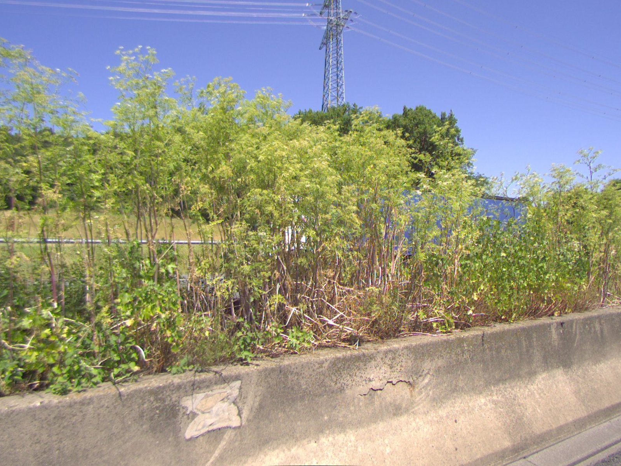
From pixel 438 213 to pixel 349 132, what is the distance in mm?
1083

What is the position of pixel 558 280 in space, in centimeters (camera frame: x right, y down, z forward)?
(236, 43, 359)

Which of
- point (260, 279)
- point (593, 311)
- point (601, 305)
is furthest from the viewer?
point (601, 305)

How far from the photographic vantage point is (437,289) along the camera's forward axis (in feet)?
11.1

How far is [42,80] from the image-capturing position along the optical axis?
2071mm

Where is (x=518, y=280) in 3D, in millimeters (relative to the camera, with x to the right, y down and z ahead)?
(1883, 412, 3430)

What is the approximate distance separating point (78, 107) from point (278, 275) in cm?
156

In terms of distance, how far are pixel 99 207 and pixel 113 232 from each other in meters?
0.30

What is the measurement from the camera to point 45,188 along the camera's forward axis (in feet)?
7.05

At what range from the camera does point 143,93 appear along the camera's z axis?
2051 mm

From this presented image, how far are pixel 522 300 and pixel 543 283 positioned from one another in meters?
0.31

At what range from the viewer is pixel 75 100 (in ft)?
6.94

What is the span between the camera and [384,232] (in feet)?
11.3

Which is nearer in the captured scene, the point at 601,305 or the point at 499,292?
the point at 499,292

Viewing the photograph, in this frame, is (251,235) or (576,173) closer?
(251,235)

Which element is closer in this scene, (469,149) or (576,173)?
(469,149)

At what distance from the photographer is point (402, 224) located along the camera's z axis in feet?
9.47

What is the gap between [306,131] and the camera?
3123 mm

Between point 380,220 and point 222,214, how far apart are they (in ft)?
4.27

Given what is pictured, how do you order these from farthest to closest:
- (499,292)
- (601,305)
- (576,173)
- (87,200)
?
(576,173) > (601,305) > (499,292) > (87,200)

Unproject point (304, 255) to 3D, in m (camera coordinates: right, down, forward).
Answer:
(-0.04, 0.14, 2.51)

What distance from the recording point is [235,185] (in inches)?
97.6

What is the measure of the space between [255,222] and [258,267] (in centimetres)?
28
